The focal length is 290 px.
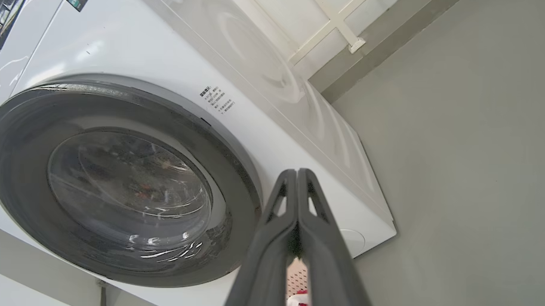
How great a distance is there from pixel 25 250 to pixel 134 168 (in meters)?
1.778

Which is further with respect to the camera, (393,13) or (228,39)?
(393,13)

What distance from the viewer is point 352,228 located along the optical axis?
60.1 centimetres

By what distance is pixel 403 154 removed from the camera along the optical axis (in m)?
0.791

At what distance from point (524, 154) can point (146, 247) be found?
0.810 m

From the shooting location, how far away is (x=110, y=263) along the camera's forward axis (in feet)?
2.139

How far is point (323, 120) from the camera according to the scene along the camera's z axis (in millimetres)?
728

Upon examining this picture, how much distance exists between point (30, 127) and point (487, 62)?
1035 mm

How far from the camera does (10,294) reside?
161.3 cm

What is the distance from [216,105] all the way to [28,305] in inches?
77.92

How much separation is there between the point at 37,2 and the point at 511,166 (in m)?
0.820

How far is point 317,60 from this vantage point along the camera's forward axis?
1.474m

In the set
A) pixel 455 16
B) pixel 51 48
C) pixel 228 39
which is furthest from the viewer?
pixel 455 16

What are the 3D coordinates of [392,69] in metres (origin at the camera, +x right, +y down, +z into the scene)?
(0.478, -0.334, 1.149)

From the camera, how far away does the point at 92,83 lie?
0.413 m

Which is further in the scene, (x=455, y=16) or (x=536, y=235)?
(x=455, y=16)

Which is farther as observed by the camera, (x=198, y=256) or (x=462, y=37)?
(x=462, y=37)

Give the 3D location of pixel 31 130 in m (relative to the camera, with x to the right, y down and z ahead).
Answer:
(-0.379, -0.036, 0.471)

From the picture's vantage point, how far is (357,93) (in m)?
1.245

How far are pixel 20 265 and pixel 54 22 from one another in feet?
6.268

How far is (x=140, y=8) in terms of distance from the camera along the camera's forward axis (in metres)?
0.389

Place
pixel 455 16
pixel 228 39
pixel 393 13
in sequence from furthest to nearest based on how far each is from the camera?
pixel 393 13, pixel 455 16, pixel 228 39

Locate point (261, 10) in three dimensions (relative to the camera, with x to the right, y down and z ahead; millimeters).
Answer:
(-50, -658, 1354)
